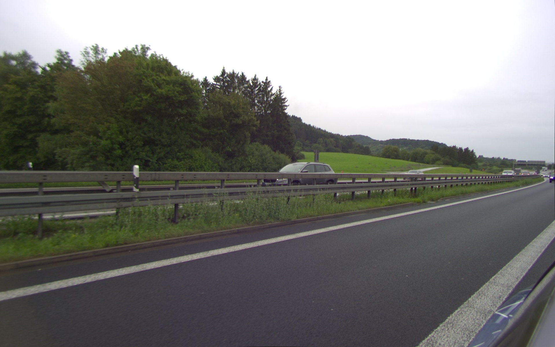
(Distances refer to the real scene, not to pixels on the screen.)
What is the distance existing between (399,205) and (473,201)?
509 cm

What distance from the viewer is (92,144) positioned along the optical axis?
20230 mm

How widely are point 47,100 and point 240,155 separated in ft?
71.4

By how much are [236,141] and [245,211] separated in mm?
21095

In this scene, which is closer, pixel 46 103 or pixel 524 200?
pixel 524 200

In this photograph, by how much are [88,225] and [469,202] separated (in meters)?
15.6

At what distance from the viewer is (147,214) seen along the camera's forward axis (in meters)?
6.38

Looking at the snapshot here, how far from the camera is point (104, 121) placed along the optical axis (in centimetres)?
2058

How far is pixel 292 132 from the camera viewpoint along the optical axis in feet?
198

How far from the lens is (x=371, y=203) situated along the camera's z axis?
1142 centimetres

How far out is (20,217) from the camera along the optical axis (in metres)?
4.93

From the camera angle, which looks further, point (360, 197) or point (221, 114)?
point (221, 114)

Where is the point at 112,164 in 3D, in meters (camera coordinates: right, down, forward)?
(-12.44, -0.45, 22.14)

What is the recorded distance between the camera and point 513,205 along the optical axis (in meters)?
12.9

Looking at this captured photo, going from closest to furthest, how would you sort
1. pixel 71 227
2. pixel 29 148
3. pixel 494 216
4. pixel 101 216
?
1. pixel 71 227
2. pixel 101 216
3. pixel 494 216
4. pixel 29 148

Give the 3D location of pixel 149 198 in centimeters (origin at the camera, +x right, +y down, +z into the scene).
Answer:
(-259, 58, 599)

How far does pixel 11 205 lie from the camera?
497 centimetres

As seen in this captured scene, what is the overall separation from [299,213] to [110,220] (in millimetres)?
5037

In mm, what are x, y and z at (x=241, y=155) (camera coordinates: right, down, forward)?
(-3202, -1457, 28666)

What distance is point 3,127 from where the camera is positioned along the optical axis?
1166 inches

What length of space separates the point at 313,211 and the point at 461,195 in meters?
14.0

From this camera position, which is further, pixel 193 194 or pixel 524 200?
pixel 524 200

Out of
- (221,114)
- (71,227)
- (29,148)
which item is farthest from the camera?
(29,148)
